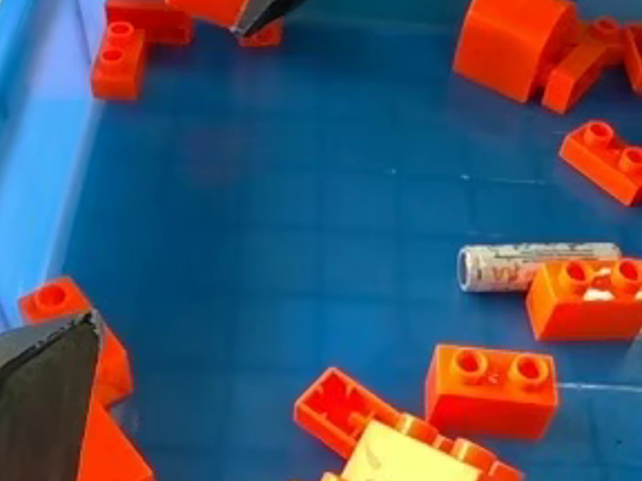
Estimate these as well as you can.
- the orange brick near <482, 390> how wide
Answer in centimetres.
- I'd put it at 2.2 cm.
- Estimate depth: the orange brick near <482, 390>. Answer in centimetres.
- Depth: 22.1 cm.
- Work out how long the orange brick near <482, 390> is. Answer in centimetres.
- 3.3 cm.
